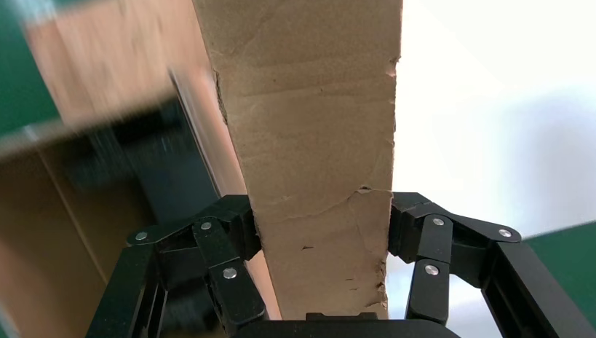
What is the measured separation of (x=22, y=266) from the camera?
1.374 feet

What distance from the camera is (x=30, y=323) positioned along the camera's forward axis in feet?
1.307

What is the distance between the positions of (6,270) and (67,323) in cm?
11.2

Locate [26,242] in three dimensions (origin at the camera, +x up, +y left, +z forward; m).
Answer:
(-0.103, 0.380, 0.440)

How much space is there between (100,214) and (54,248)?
104mm

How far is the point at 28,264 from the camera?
429mm

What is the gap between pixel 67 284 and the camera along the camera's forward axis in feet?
1.556

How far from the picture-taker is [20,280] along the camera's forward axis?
40.8cm

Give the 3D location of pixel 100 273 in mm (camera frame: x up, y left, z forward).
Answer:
(-183, 345, 549)

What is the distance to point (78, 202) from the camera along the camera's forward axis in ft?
1.824

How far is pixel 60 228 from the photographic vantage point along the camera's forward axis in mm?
507

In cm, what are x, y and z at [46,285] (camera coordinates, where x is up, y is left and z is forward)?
(-16.4, 35.3, 44.2)

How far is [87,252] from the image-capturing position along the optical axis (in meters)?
0.541

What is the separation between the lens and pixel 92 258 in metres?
0.544
